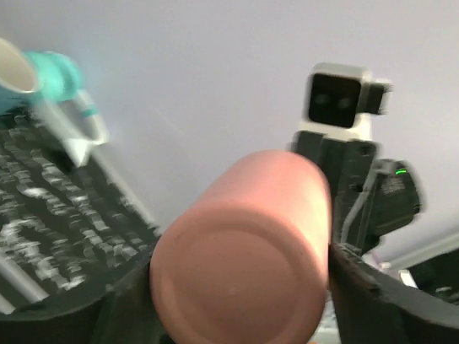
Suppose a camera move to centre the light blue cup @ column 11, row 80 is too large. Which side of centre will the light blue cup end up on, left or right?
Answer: right
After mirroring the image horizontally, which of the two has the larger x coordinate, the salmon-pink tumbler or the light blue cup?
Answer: the light blue cup
